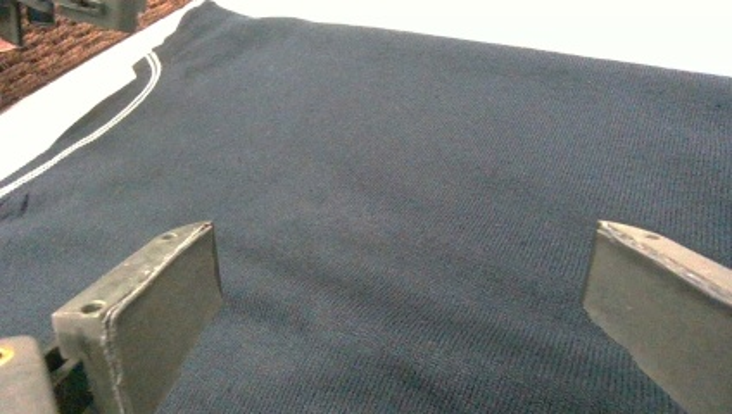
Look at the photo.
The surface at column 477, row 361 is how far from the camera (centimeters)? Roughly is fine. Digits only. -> 13
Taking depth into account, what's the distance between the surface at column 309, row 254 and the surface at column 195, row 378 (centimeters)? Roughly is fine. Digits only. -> 7
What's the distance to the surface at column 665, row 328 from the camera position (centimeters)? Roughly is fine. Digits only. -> 7
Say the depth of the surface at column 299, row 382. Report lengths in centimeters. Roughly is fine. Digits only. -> 14
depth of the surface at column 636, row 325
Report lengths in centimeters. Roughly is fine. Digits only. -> 8
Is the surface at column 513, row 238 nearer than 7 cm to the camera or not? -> Nope.
